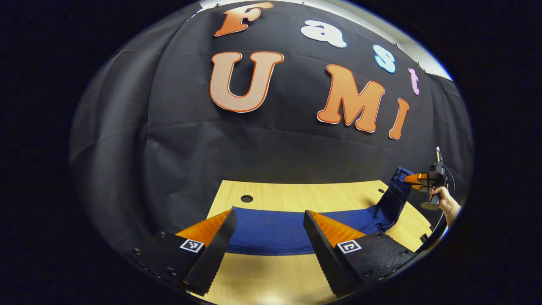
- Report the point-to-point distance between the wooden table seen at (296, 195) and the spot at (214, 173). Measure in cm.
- 42.2 cm.
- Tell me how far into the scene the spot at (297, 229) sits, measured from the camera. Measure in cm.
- 39.8 cm.
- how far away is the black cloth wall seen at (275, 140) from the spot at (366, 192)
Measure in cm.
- 68.6 cm.
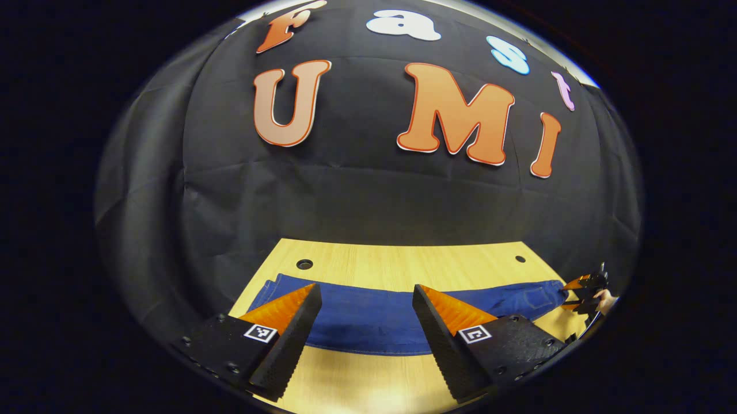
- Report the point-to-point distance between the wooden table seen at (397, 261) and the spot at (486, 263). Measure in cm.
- 36.4 cm.
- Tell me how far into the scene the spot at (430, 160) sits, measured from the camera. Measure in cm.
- 50.2 cm.
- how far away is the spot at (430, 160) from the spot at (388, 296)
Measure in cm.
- 45.1 cm.
